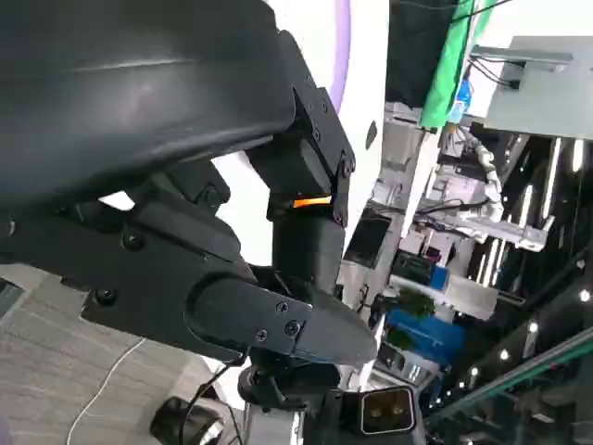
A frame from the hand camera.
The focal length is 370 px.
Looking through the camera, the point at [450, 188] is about 5.040 meters away.
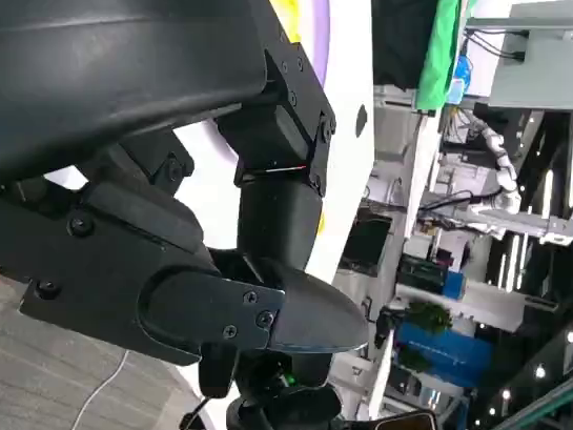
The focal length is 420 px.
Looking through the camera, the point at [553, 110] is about 1.256 meters away.
